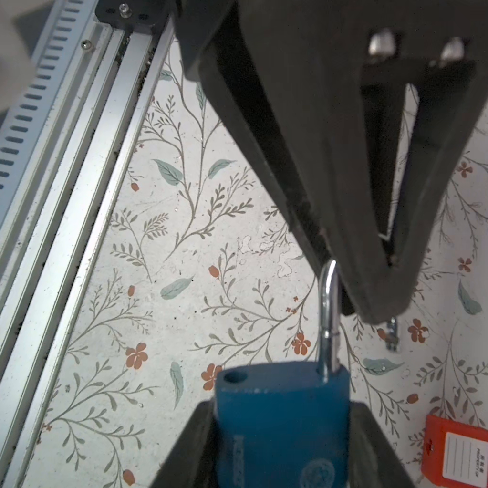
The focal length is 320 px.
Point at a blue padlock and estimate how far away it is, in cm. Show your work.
Location: (281, 435)
Edge pixels: (215, 390), (349, 388)
Size in pixels = sqrt((349 - 215)^2 + (390 - 388)^2) = 134 px
Actual size ≈ 3.6 cm
Distance = focal length * actual size / size in pixels = 320 * 3.6 / 134 = 8.6 cm
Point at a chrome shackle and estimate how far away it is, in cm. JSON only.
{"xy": [328, 316], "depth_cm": 9.1}
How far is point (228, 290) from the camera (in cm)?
26.9
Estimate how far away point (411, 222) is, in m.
0.09
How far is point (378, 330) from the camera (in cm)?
26.2
